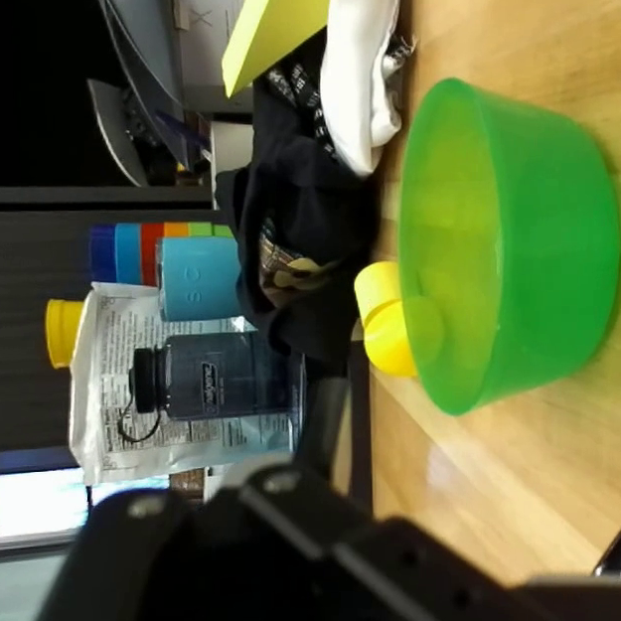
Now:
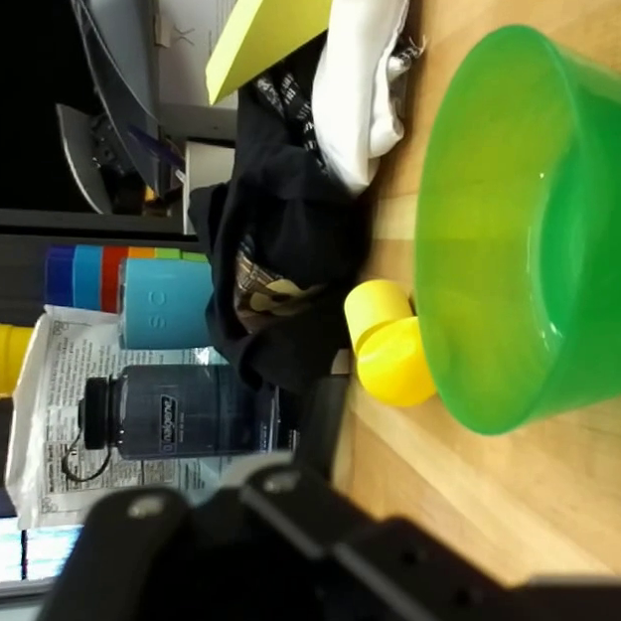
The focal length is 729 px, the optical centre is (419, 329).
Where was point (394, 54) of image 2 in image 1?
[388, 53]
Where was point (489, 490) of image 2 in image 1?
[478, 449]
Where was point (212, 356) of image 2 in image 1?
[245, 324]
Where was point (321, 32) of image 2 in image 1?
[322, 28]
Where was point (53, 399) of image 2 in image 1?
[105, 368]
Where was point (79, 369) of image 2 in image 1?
[127, 339]
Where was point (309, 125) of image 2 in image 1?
[319, 112]
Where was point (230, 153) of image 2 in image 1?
[250, 133]
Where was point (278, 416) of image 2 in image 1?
[306, 381]
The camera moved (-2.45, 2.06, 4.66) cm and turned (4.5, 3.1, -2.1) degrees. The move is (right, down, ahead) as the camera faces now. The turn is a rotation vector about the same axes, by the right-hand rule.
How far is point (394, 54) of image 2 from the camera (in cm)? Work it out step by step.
Same point in image 1: (388, 53)
Lens distortion: small
Corrected for the turn = (388, 53) rotated by (-4.5, -3.1, 2.1) degrees = (359, 114)
Shift in y = 114 - 54 = 60 px
Pixels from centre = 114 - 329 = -215 px
Depth = (focal length × move down - pixels from centre × move ahead) / shift = (729 × 2.06 - (-215) × 4.66) / 60 = (1501.74 - (-1001.9)) / 60 = 2503.64 / 60 = 41.7 cm
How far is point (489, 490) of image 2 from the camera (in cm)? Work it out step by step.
Same point in image 1: (478, 449)
Lens distortion: small
Corrected for the turn = (478, 449) rotated by (-4.5, -3.1, 2.1) degrees = (434, 510)
Shift in x = 434 - 489 = -55 px
Pixels from centre = 434 - 419 = 15 px
Depth = (focal length × move right - pixels from centre × move ahead) / shift = (729 × (-2.45) - 15 × 4.66) / (-55) = (-1786.05 - 69.9) / (-55) = -1855.95 / (-55) = 33.7 cm
